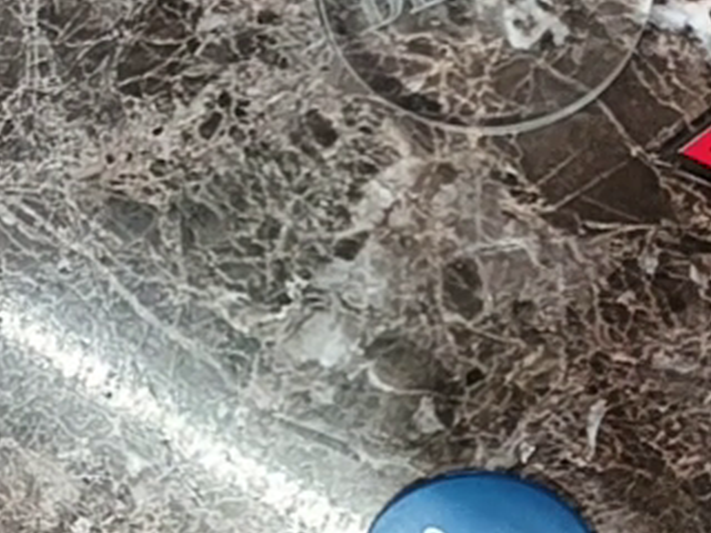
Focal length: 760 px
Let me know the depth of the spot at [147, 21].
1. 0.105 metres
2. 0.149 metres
2
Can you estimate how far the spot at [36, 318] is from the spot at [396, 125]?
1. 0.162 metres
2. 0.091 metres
2
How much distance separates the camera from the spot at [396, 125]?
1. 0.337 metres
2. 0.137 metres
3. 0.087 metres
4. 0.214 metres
2
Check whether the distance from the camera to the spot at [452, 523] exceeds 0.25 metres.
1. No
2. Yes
1
